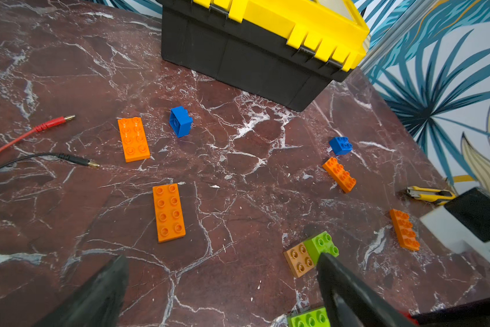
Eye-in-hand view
> Suppose the orange oblong brick located at (340, 174) and the blue square brick located at (180, 119) swapped spots. In the image, which side of the orange oblong brick located at (340, 174) would the blue square brick located at (180, 119) then be on: right or left?
right
> Which of the blue square brick located at (180, 119) or the lime green lego brick located at (318, 244) would come nearer the other if slid rightward in the camera's view?
the blue square brick
> Would a person facing the camera need to reach to their right to get the orange oblong brick located at (340, 174)?
no
> If the gripper slid straight sideways into the lime green lego brick located at (318, 244), which side of the lime green lego brick located at (318, 244), as the camera sees it, would take the hit, left or right?
left
